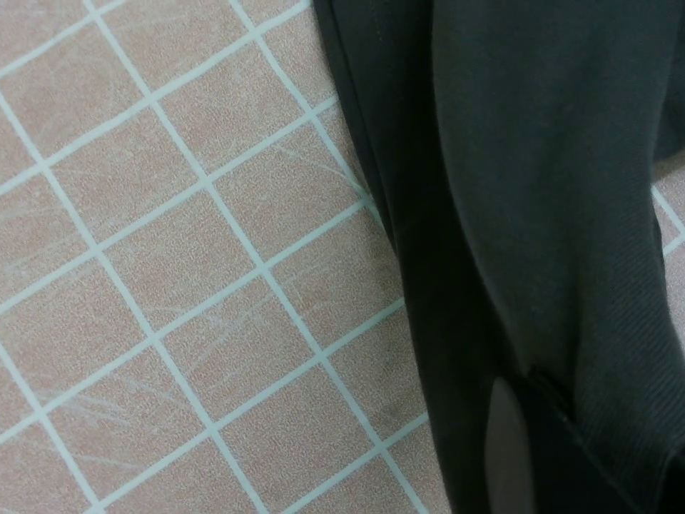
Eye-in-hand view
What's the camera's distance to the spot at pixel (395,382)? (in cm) Around 24.2 centimetres
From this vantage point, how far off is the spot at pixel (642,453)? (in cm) Around 9.5 centimetres
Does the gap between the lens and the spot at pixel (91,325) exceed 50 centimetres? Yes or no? No
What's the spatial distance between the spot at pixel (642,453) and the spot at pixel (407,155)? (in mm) Around 167 millimetres
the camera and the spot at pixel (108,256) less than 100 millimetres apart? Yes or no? No
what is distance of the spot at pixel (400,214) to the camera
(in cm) Around 24.3 centimetres
